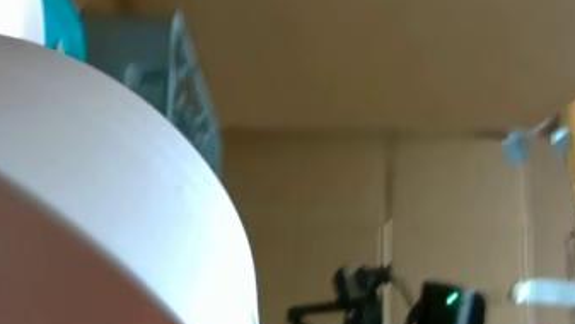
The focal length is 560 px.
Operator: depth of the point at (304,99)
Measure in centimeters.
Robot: 104.8 centimeters.
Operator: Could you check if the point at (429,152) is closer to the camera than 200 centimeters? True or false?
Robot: True.
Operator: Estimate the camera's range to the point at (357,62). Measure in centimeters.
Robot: 89.2 centimeters.
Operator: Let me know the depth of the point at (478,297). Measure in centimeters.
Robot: 61.4 centimeters.
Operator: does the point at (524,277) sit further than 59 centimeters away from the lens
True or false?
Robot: True.
